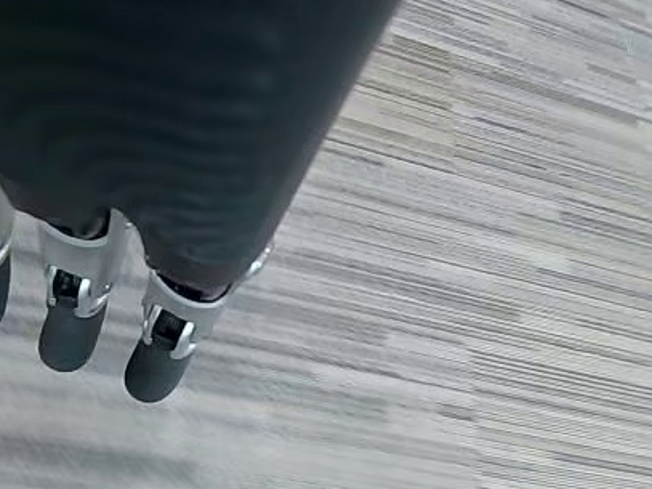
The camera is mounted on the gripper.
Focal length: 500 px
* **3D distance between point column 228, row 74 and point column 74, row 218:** 1.6 in
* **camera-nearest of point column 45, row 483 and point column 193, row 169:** point column 193, row 169
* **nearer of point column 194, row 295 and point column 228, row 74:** point column 228, row 74
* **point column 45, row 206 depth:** 2.7 in
